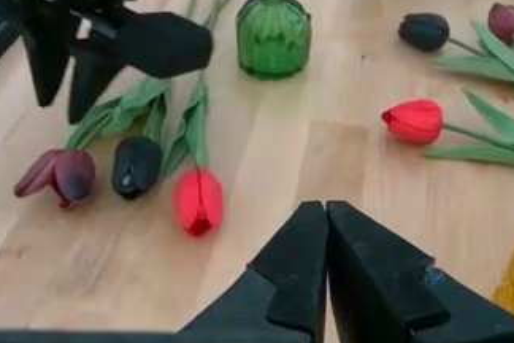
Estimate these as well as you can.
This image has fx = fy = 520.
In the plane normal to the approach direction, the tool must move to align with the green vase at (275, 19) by 13 millimetres left and 5 millimetres up.
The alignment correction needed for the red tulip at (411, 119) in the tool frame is 93 millimetres right and 63 millimetres down.
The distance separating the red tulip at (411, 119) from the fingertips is 305 millimetres.
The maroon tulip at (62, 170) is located 292 millimetres from the end effector's fingertips.
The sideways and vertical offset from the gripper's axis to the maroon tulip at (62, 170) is 159 millimetres left and 83 millimetres down.
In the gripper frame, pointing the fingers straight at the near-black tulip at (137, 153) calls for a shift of 111 millimetres left and 77 millimetres down.
